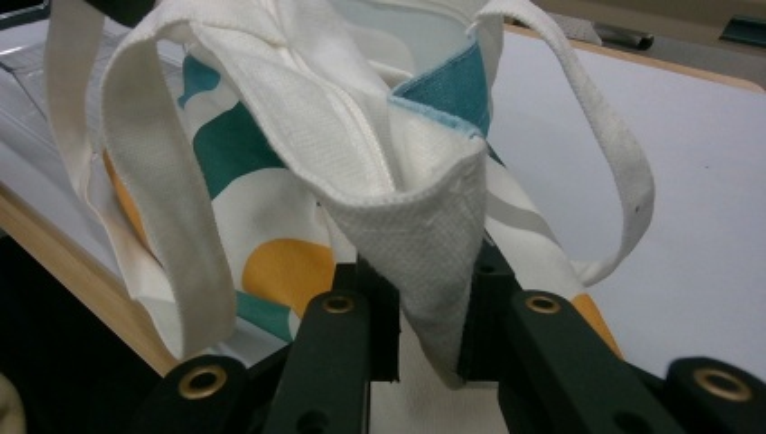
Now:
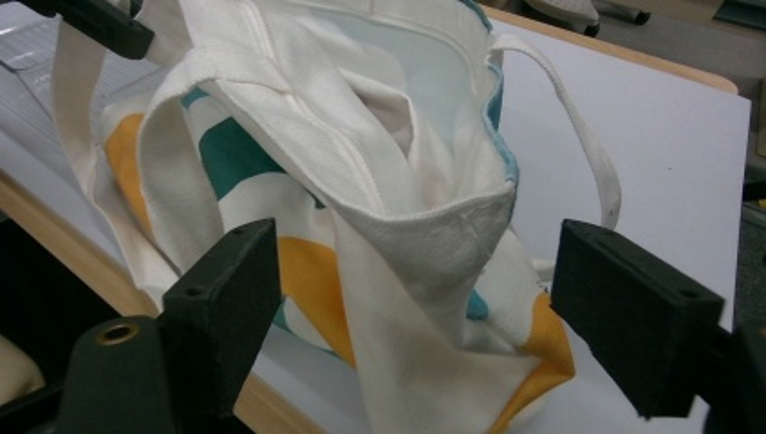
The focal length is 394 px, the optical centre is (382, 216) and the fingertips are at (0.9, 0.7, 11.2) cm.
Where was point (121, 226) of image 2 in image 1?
[116, 230]
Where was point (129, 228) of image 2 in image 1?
[123, 232]
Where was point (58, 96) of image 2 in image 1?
[51, 80]
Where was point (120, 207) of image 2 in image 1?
[115, 211]
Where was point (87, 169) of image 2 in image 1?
[81, 163]
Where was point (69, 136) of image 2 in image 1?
[63, 128]
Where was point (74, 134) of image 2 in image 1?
[69, 126]
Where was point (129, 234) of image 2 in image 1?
[123, 239]
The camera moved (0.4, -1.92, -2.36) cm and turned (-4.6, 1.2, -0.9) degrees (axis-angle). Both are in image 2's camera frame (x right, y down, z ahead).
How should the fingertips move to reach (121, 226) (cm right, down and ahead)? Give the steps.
Same point in image 1: (116, 230)
Lens distortion: small
Corrected for the turn = (116, 230) rotated by (4.6, -1.2, 0.9) degrees = (104, 194)
Shift in y = 194 - 226 = -32 px
Pixels from centre = 194 - 216 = -22 px
Depth = (focal length · move down - pixels from centre · move ahead) / shift = (394 · (-1.92) - (-22) · (-2.36)) / (-32) = (-756.48 - 51.92) / (-32) = -808.4 / (-32) = 25.3 cm
Right of the camera = (x - centre x) · depth / focal length = (121 - 382) · 25.3 / 394 = -16.8 cm
Down from the camera = (y - centre y) · depth / focal length = (226 - 216) · 25.3 / 394 = 0.6 cm
From the fingertips = (right, down, depth) - fingertips = (-16.8, 0.6, 25.3) - (0.9, 0.7, 11.2) = (-17.7, -0.1, 14.1) cm
Between the fingers? no
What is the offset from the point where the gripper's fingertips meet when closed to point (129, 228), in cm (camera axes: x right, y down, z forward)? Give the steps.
Same point in image 1: (123, 232)
Lens distortion: small
Corrected for the turn = (123, 232) rotated by (4.6, -1.2, 0.9) degrees = (111, 196)
Shift in y = 196 - 228 = -32 px
Pixels from centre = 196 - 216 = -20 px
Depth = (focal length · move down - pixels from centre · move ahead) / shift = (394 · (-1.92) - (-20) · (-2.36)) / (-32) = (-756.48 - 47.2) / (-32) = -803.68 / (-32) = 25.1 cm
Right of the camera ≈ -16.3 cm
Down from the camera ≈ 0.8 cm
From the fingertips = (right, down, depth) - fingertips = (-16.3, 0.8, 25.1) - (0.9, 0.7, 11.2) = (-17.2, 0.1, 13.9) cm
Between the fingers? no
